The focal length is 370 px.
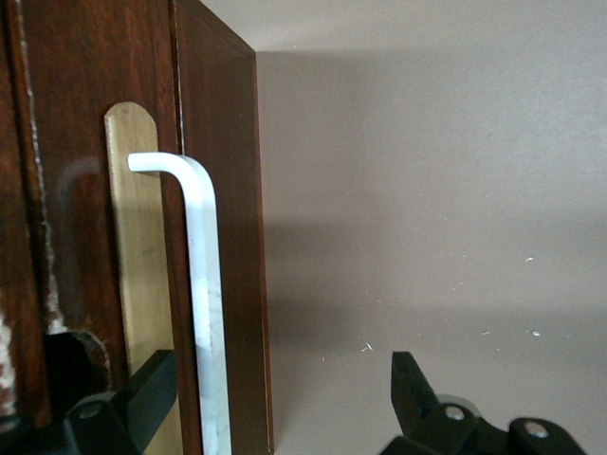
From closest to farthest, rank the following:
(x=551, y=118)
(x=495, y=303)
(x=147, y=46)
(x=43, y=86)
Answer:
(x=43, y=86) → (x=147, y=46) → (x=551, y=118) → (x=495, y=303)

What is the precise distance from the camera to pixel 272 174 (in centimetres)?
30.1

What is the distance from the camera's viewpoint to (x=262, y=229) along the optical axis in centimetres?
30.4

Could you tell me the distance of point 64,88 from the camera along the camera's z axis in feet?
0.388

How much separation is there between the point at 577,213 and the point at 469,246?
7.3cm

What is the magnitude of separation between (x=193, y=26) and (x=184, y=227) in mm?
112

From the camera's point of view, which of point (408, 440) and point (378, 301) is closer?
point (408, 440)

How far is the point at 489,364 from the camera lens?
27.6cm

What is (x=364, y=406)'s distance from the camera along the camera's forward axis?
0.305m

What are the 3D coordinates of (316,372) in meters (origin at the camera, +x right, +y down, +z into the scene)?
(0.008, 0.120, 0.313)

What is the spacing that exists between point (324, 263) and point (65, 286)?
0.665ft

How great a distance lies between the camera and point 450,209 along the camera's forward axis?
270mm

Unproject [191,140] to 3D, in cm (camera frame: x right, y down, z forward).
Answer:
(-6.0, -4.7, 18.9)

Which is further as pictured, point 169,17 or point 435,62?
point 435,62

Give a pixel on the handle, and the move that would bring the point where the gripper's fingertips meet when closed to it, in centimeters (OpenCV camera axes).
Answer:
(204, 284), offset (-3.3, -4.0, -0.9)

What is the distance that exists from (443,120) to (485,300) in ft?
0.443

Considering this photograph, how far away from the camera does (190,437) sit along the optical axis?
0.164m

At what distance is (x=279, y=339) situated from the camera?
31.8 centimetres
